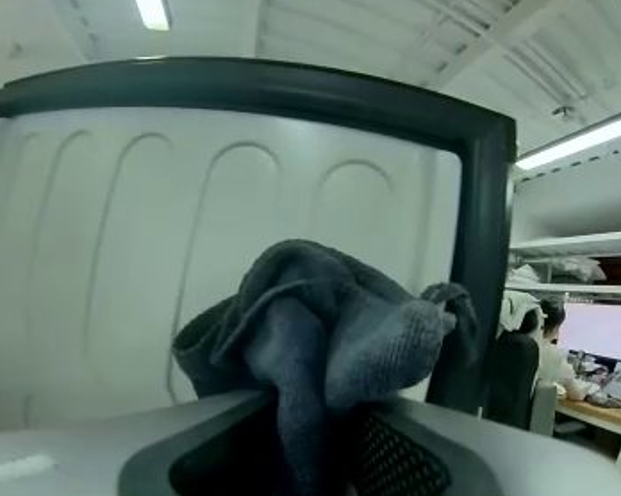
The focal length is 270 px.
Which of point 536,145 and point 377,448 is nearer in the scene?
point 377,448

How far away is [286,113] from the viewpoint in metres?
0.137

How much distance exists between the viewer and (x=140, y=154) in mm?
138

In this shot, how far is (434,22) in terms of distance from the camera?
56.63 inches

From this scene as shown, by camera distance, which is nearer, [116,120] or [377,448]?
[377,448]

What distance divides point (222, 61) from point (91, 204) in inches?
4.41

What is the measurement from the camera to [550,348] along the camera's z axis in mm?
946

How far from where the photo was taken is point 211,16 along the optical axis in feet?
5.541

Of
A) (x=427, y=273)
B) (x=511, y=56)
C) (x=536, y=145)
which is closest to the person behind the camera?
(x=427, y=273)

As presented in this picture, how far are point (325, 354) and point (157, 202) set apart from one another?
0.116 m

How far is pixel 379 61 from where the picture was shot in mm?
1945

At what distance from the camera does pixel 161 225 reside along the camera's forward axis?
13.3 cm

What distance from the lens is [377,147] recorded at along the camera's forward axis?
13.5 cm

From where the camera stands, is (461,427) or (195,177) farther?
(195,177)

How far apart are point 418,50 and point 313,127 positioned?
2301mm

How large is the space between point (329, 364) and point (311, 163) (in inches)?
3.79

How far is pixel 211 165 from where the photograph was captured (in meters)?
0.136

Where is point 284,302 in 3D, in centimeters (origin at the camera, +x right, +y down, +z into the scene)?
(-1.0, 2.0, 9.8)

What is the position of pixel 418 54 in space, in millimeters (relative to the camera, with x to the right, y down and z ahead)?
(827, -1515, 1767)

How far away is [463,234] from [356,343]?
0.079m

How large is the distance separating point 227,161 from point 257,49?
2.552m

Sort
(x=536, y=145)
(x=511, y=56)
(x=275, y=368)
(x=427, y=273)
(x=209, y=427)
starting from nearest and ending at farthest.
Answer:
(x=209, y=427) → (x=275, y=368) → (x=427, y=273) → (x=511, y=56) → (x=536, y=145)

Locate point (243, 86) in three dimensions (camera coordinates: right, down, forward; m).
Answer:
(-0.036, -0.087, 0.131)
